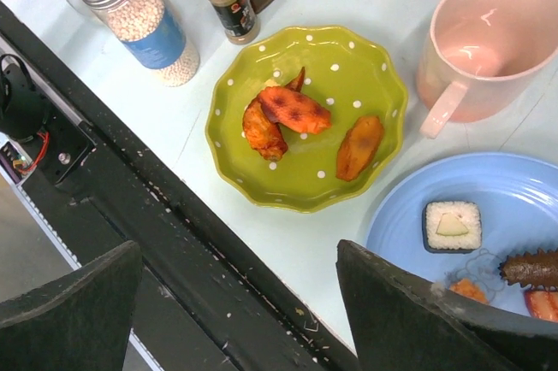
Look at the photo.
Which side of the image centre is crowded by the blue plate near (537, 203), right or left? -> Right.
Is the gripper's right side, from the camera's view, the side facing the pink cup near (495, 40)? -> Yes.
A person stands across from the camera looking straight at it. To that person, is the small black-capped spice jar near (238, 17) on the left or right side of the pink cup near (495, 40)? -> Right.
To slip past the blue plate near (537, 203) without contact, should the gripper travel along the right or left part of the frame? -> Left.
